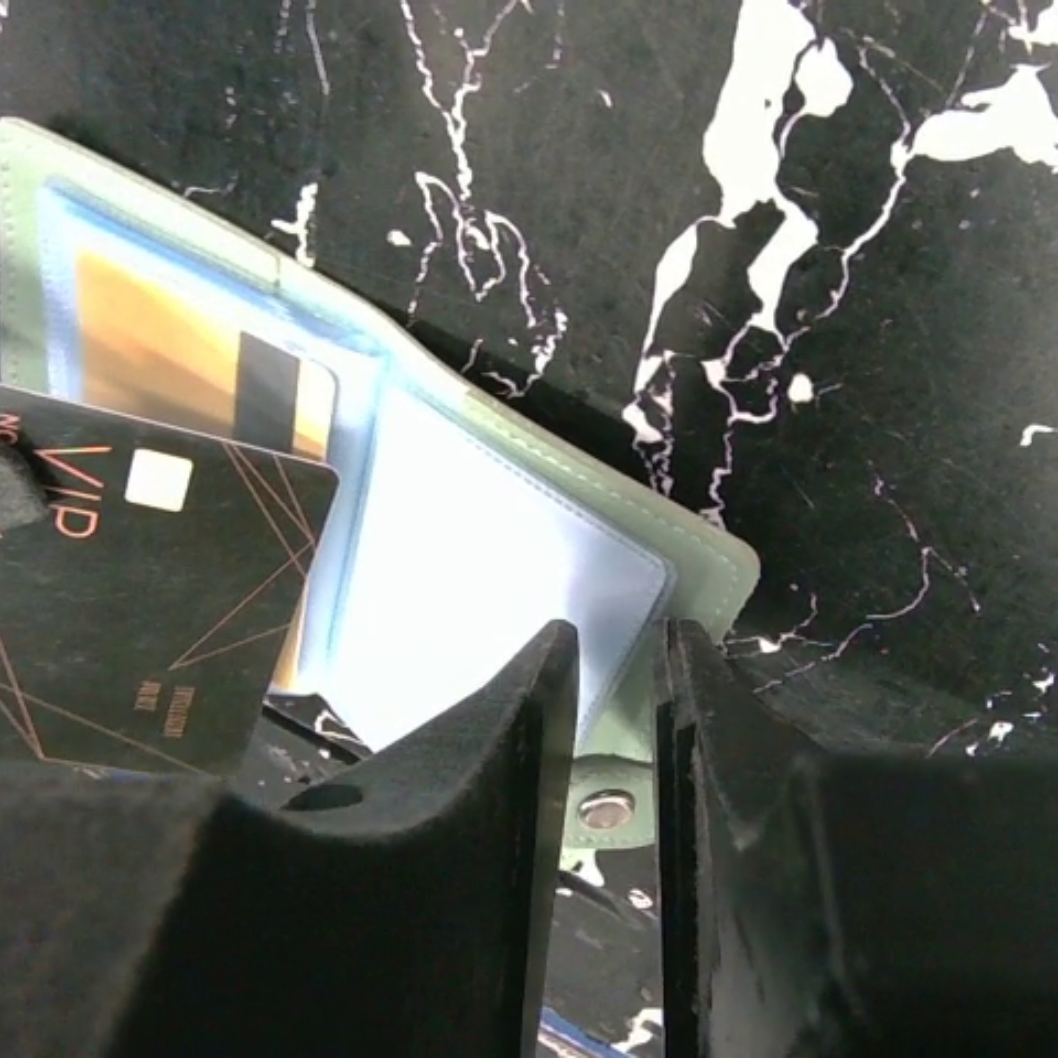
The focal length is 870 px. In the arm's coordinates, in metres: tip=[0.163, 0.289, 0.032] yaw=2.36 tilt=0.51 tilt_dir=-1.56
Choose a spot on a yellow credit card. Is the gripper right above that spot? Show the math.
Yellow credit card: pixel (164, 331)
Going straight down, the gripper lands at: (621, 623)
Offset right in the image ≈ -0.090 m
Offset up in the image ≈ 0.041 m
Image right, in the arm's axes = (cos(yaw), sin(yaw)) = (cos(2.36), sin(2.36)) = (-0.710, 0.704)
Image up, in the arm's axes = (-sin(yaw), cos(yaw)) = (-0.704, -0.710)
Move = offset right · image right + offset up · image up = -0.090 · (-0.710, 0.704) + 0.041 · (-0.704, -0.710) = (0.035, -0.092) m
New position = tip + move = (0.163, 0.289) + (0.035, -0.092) = (0.198, 0.197) m
Length of the move = √(0.035² + (-0.092)²) = 0.098 m
Lined up (within 0.02 m)? 0.098 ≥ 0.02, so no
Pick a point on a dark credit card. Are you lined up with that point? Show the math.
Dark credit card: pixel (139, 583)
Going straight down, the gripper lands at: (621, 623)
Offset right in the image ≈ -0.083 m
Offset up in the image ≈ 0.002 m
Image right, in the arm's axes = (cos(yaw), sin(yaw)) = (cos(2.36), sin(2.36)) = (-0.710, 0.704)
Image up, in the arm's axes = (-sin(yaw), cos(yaw)) = (-0.704, -0.710)
Move = offset right · image right + offset up · image up = -0.083 · (-0.710, 0.704) + 0.002 · (-0.704, -0.710) = (0.058, -0.060) m
New position = tip + move = (0.163, 0.289) + (0.058, -0.060) = (0.221, 0.229) m
Length of the move = √(0.058² + (-0.060)²) = 0.083 m
Lined up (within 0.02 m)? 0.083 ≥ 0.02, so no
